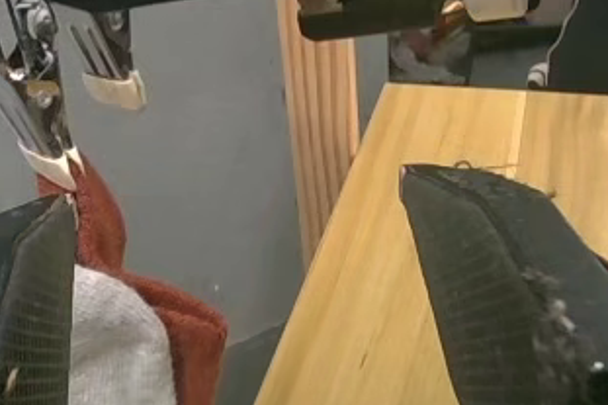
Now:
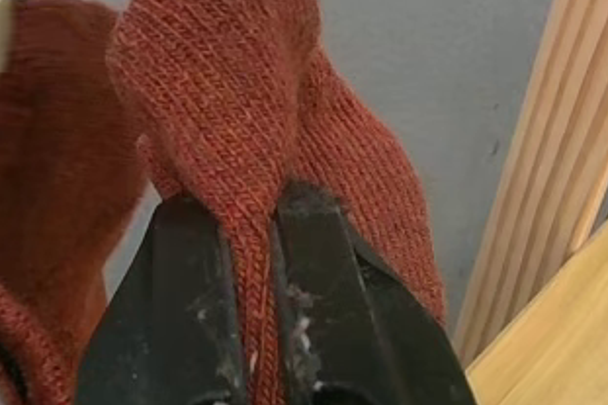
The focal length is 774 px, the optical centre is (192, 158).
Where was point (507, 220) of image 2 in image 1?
[304, 150]
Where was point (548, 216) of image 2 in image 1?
[329, 137]
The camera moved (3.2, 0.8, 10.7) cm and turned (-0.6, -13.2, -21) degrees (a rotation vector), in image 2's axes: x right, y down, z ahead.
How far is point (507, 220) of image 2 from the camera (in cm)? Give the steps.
Match in image 1: (304, 150)
Lens distortion: small
Corrected for the turn = (304, 150) rotated by (0.6, 13.2, 21) degrees = (488, 218)
Shift in x = 488 - 507 = -19 px
Pixels from centre = 488 - 192 = 296 px
Depth = (focal length * move right - pixels from centre * move ahead) / shift = (774 * 3.2 - 296 * 10.7) / (-19) = (2476.8 - 3167.2) / (-19) = -690.4 / (-19) = 36.3 cm
